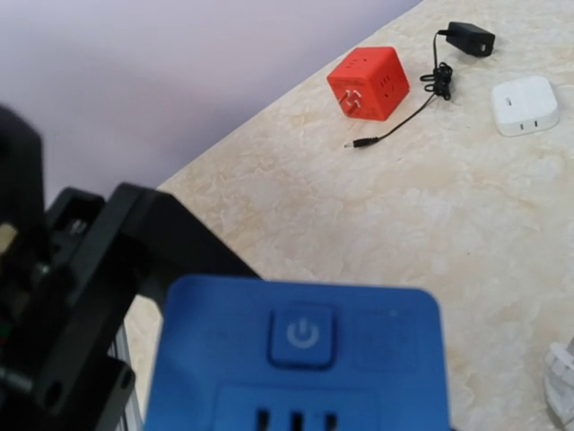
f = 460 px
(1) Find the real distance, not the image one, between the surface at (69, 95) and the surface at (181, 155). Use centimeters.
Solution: 18.7 centimeters
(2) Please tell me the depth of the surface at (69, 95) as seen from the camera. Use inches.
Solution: 22.8 inches
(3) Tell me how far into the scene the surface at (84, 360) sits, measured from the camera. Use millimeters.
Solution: 117 millimeters
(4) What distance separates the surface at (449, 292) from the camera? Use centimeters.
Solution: 31.2 centimeters
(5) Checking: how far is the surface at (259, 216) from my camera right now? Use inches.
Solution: 18.9 inches
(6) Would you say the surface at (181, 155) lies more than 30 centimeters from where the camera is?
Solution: yes
